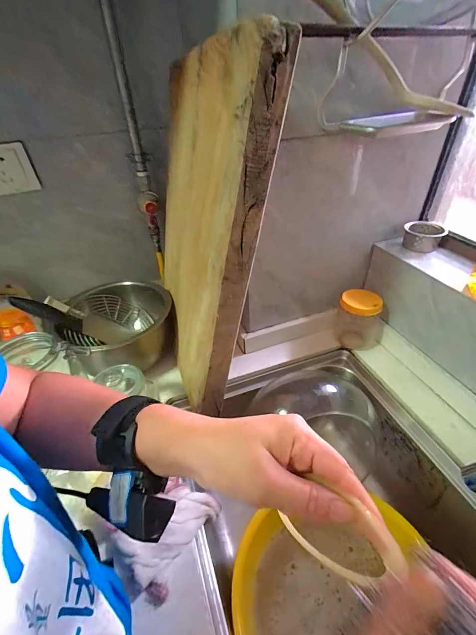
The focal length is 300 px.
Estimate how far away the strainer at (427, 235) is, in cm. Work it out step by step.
Edges: (403, 234), (447, 234)
Actual span ≈ 8.8 cm
Span in the image = 447 − 403 = 44 px
Depth = focal length × actual span ÷ span in the image = 300 × 8.8 ÷ 44 = 60.0 cm
